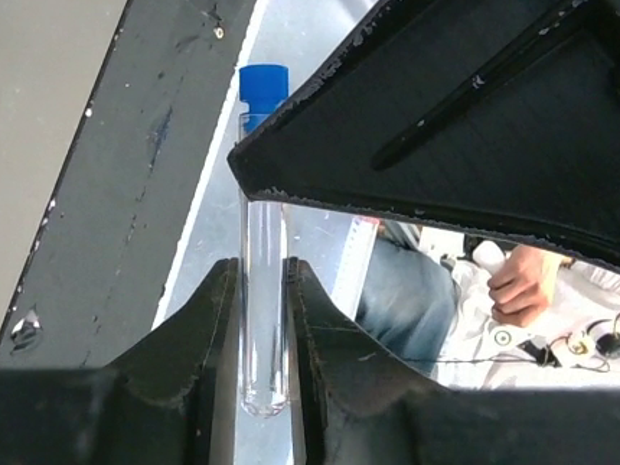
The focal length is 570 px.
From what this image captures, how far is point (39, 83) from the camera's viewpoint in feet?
0.863

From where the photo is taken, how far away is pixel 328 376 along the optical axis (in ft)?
0.250

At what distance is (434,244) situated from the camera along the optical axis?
102.7 cm

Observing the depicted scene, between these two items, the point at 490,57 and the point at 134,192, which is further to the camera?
the point at 134,192

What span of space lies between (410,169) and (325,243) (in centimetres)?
54.1

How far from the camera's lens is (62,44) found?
0.271 metres

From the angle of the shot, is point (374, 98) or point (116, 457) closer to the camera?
point (116, 457)

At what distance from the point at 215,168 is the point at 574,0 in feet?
1.136

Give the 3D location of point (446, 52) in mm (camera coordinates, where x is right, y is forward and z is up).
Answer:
(25, 106, 34)

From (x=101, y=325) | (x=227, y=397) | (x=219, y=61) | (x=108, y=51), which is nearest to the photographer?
(x=227, y=397)

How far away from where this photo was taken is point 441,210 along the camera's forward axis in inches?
4.32

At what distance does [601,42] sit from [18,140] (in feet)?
0.820

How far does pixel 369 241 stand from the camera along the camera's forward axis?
0.799 metres

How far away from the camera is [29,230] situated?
0.275 m

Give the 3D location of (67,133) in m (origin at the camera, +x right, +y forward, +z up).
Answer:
(-0.128, 0.285, 0.052)

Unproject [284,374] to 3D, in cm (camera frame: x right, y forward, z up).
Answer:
(-0.6, 14.0, -3.5)

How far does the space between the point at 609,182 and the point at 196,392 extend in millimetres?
75

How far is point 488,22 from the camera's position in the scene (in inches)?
4.01

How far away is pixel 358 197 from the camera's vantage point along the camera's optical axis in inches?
4.65

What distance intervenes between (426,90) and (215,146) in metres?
0.318

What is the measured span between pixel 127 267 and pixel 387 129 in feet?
0.881

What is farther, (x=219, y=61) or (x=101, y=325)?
(x=219, y=61)

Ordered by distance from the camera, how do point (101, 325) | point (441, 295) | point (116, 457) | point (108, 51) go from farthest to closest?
point (441, 295)
point (101, 325)
point (108, 51)
point (116, 457)
